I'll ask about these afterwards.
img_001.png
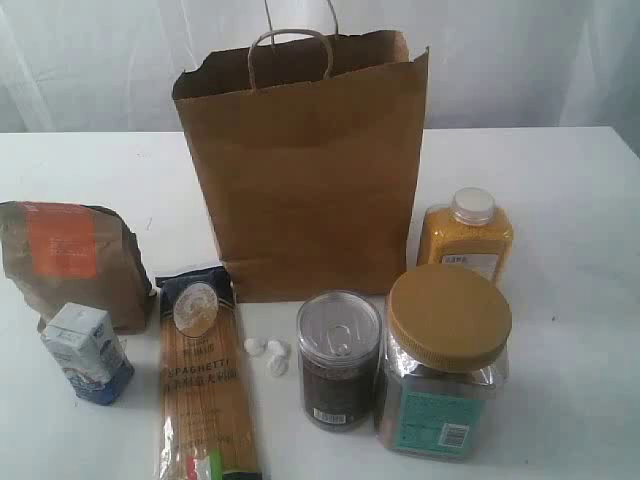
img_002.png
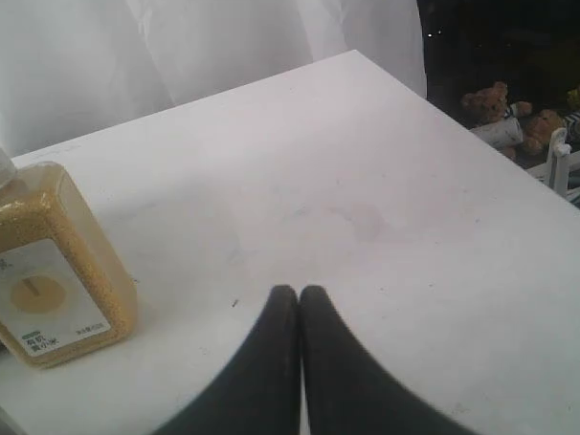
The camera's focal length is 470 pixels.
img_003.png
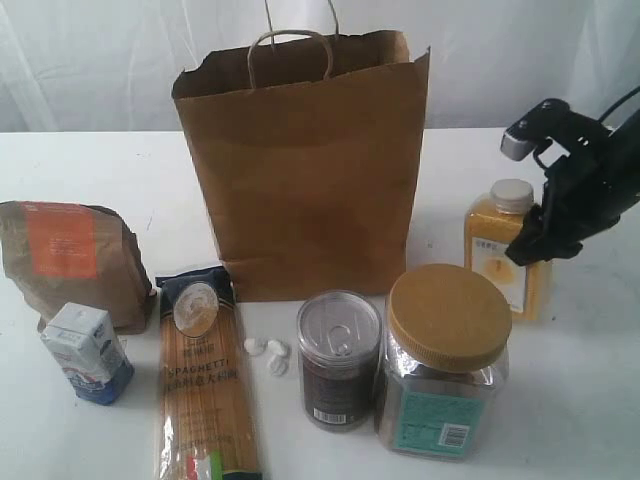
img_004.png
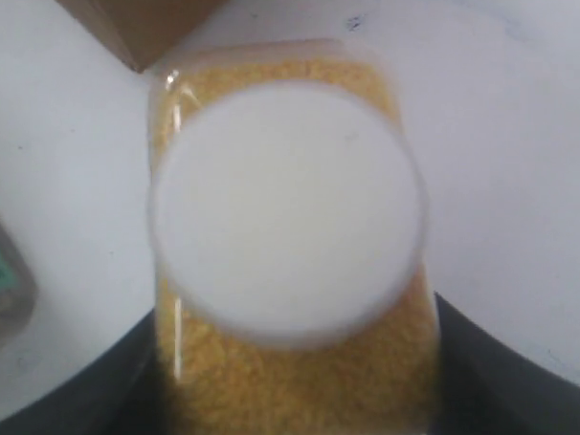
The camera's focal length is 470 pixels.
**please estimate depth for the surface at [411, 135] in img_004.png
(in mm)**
229 millimeters

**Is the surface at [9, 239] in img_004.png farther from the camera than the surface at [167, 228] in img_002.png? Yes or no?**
no

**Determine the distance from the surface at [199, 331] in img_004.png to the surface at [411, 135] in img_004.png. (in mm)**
173 millimeters

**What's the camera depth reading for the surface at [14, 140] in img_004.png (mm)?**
225 millimeters

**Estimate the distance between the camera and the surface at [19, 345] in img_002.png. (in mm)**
330 millimeters

